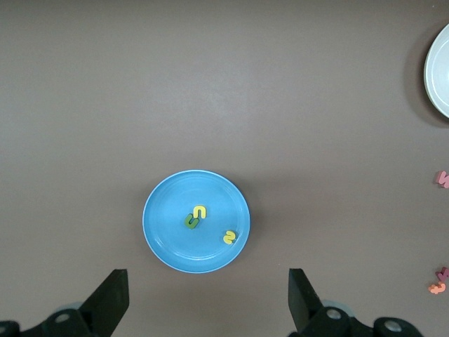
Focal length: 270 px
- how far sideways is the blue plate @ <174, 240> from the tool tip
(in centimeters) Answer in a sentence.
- Measured sideways from the fingers, the position of the blue plate @ <174, 240> is 9.1cm to the left.
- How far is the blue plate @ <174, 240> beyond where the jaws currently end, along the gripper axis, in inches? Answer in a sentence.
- Along the gripper's pointing direction, the blue plate @ <174, 240> lies ahead of the fingertips by 13.9in.
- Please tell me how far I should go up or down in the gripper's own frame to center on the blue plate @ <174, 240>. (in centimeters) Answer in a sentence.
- The gripper's vertical error to the blue plate @ <174, 240>, expressed in its own frame, is 10.2cm down.
